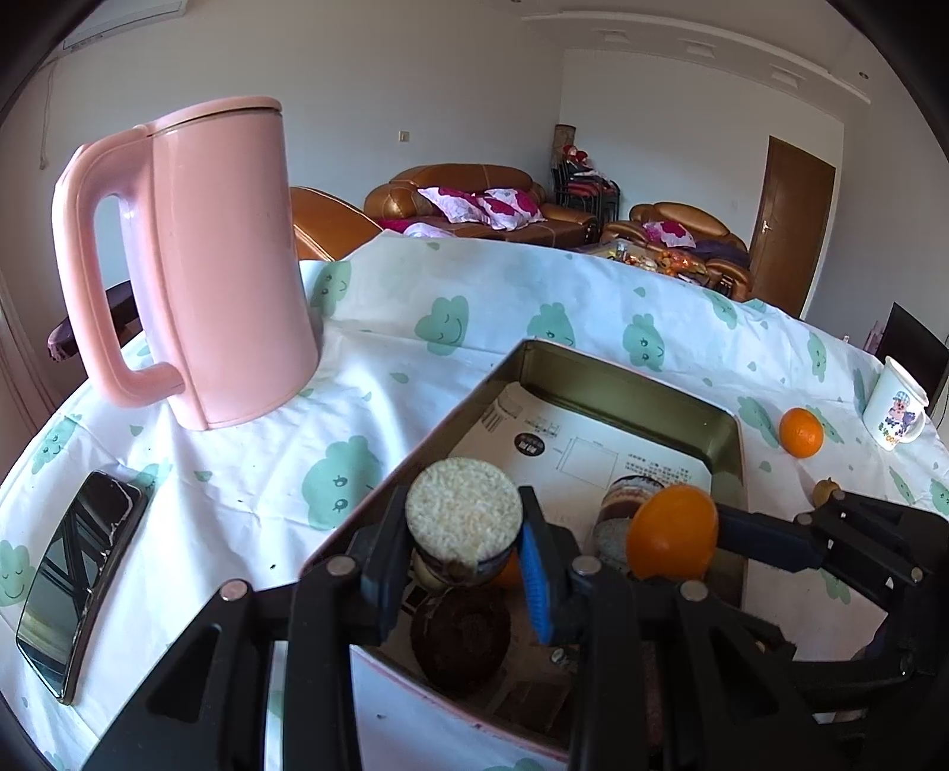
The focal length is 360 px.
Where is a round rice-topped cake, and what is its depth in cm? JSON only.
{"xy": [464, 517], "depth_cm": 9.6}
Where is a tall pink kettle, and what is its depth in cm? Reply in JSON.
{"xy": [196, 267], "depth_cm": 15.5}
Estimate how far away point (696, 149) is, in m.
2.591
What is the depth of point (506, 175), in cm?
283.1
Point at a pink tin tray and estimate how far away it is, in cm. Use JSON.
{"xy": [628, 379], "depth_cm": 20.6}
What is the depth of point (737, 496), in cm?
14.1
